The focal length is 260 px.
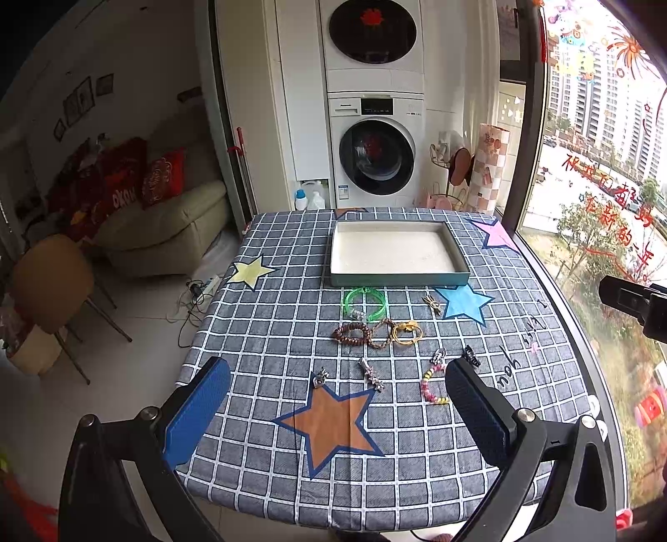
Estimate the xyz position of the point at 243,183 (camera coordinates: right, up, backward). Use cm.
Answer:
(-54.4, 59.6, -135.5)

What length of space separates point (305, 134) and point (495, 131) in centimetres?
113.1

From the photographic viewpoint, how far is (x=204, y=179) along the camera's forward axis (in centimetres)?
140.9

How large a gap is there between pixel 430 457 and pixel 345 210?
0.67m

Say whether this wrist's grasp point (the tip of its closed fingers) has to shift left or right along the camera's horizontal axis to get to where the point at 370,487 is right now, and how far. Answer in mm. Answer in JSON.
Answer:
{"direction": "right", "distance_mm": 45}

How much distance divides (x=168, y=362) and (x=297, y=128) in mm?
1550

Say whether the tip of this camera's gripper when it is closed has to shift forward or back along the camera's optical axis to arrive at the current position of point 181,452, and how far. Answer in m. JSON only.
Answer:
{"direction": "back", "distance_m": 0.068}

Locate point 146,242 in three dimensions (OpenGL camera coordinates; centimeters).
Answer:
(-106.4, 24.2, -114.5)

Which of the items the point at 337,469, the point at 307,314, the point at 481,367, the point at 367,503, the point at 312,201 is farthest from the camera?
the point at 312,201

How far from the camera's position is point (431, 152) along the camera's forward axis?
1.44 metres

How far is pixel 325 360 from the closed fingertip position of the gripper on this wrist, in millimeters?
290

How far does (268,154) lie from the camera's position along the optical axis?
1243 mm

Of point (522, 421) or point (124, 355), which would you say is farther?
point (124, 355)

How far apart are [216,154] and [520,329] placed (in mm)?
1599

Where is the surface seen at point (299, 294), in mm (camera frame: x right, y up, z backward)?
(-74, -18, -521)

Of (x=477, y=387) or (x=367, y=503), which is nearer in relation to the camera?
(x=477, y=387)

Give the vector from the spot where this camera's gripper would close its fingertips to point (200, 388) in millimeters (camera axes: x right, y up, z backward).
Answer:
(-53, -5, 46)

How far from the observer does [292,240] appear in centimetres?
66.6

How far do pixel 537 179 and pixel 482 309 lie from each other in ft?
3.85

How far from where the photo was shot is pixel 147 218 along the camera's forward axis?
1.13 meters

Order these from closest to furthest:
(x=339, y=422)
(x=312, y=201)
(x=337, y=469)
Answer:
(x=337, y=469), (x=339, y=422), (x=312, y=201)

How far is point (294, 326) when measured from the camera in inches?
18.19

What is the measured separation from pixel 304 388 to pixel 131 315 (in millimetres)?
1521

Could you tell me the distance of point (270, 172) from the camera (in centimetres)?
131.6

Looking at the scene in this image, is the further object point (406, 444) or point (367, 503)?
point (406, 444)

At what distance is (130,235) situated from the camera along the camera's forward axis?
1.13 meters

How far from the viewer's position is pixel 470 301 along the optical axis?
47.1 centimetres
